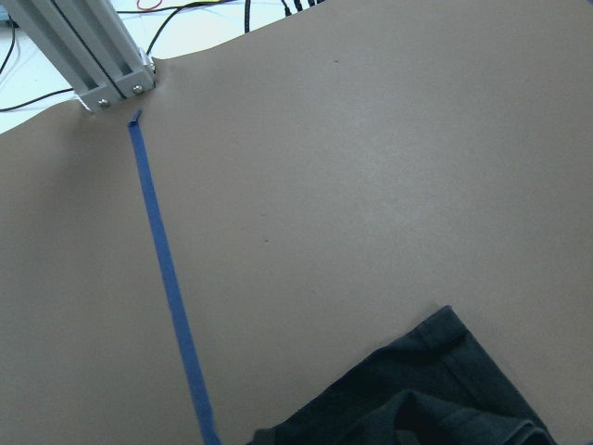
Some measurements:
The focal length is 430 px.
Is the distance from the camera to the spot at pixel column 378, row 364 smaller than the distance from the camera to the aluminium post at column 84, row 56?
yes
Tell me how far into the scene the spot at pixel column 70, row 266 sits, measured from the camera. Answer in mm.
324 mm
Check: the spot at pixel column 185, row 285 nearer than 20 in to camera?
yes
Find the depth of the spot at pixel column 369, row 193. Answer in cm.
30.9 cm
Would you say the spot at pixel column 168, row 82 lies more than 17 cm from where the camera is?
yes
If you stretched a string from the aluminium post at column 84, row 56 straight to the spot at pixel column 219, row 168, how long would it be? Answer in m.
0.140 m
